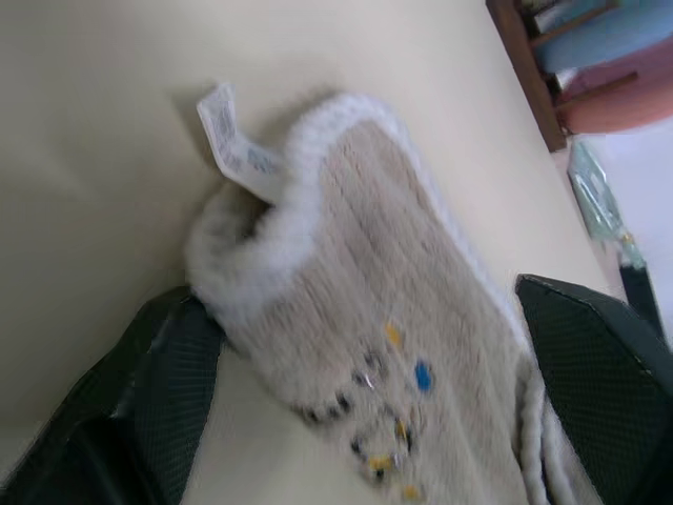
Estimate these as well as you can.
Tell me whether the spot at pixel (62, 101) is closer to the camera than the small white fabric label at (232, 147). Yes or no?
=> yes
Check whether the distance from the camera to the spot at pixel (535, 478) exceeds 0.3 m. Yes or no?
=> no
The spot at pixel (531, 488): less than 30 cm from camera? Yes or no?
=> yes
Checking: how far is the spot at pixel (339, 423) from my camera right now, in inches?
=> It's roughly 4.0 in from the lens.
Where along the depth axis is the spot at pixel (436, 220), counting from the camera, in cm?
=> 16.4 cm from the camera.
